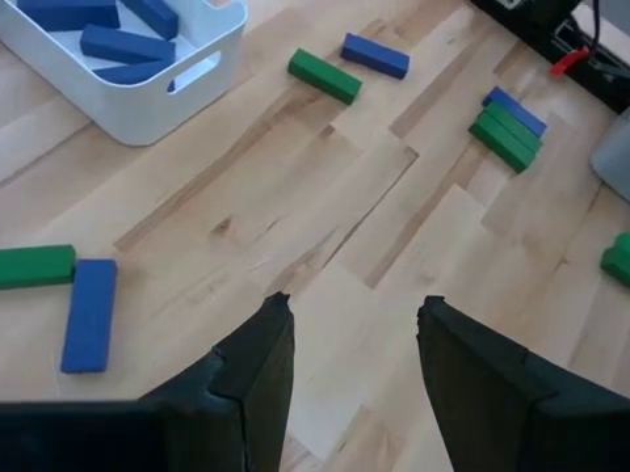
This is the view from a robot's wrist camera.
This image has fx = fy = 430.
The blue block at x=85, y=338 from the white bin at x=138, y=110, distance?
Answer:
16.4 centimetres
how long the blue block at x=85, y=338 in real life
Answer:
7.5 centimetres
